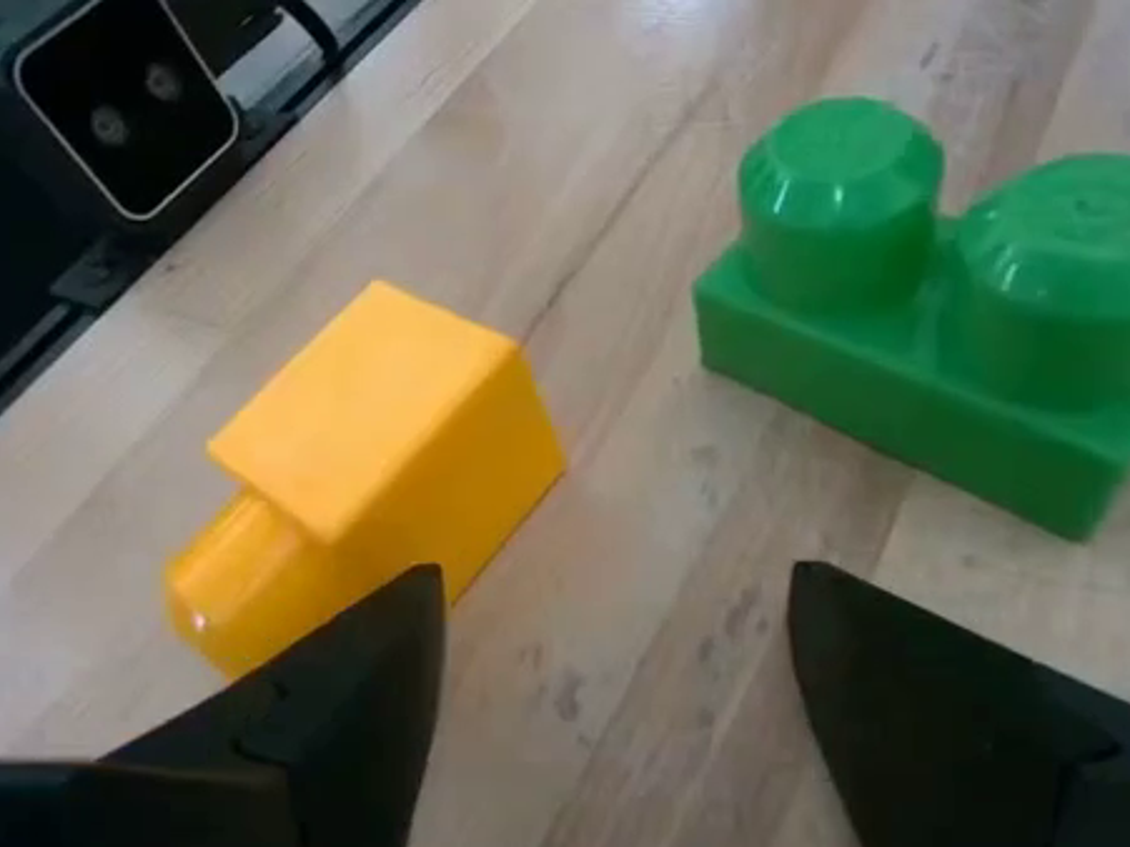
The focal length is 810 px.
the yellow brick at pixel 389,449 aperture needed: 0.057 m
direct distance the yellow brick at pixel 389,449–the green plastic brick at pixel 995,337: 0.076 m
